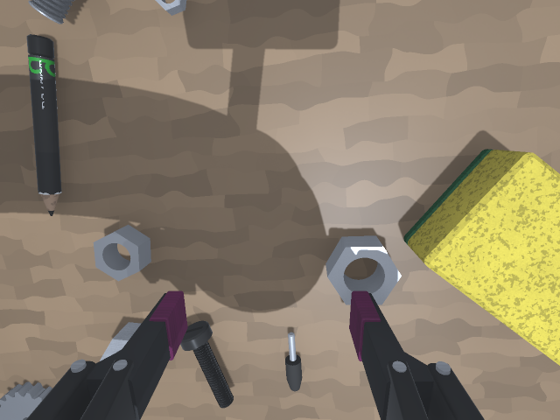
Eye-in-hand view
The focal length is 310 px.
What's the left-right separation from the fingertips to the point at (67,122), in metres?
left by 0.111 m
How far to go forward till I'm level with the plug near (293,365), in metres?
roughly 0.009 m
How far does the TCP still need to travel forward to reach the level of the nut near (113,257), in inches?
roughly 0.9 in
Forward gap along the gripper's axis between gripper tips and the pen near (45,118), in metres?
roughly 0.027 m
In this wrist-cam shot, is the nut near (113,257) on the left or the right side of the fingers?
left
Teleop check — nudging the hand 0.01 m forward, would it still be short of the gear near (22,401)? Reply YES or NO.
YES
